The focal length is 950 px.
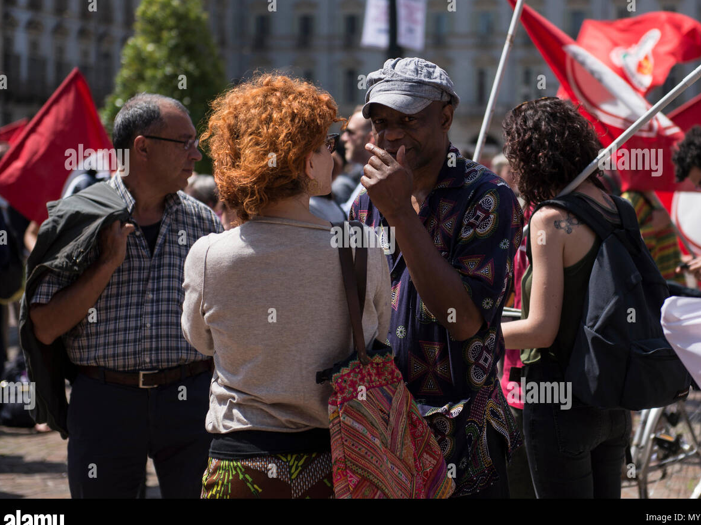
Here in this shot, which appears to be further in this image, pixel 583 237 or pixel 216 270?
pixel 583 237

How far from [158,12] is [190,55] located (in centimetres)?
176

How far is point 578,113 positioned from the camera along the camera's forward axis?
3.47 m

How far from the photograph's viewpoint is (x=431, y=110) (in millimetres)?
2766

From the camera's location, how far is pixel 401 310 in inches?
109

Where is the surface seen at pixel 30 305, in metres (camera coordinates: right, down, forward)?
(-1.17, 0.16, 3.52)

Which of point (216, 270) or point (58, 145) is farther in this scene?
point (58, 145)

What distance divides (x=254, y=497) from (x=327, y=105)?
3.49 ft

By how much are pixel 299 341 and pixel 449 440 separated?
0.53m

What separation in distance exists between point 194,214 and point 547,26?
3.17 m

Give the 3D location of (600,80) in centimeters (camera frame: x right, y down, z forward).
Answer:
(158, -115, 602)

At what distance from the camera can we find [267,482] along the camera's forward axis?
2.47 metres

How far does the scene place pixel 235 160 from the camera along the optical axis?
2.55m

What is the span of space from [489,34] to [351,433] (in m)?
60.5

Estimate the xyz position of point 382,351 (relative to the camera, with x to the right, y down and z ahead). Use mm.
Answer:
(84, 231, 2481)

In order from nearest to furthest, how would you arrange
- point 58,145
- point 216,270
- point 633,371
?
point 216,270 → point 633,371 → point 58,145

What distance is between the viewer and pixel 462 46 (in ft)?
200

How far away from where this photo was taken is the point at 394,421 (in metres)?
2.43

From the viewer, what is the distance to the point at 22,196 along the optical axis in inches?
276

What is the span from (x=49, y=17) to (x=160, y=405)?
4761 cm

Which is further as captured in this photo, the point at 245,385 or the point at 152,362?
the point at 152,362

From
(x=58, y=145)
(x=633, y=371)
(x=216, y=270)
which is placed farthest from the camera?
(x=58, y=145)

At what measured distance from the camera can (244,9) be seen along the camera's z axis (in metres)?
64.7
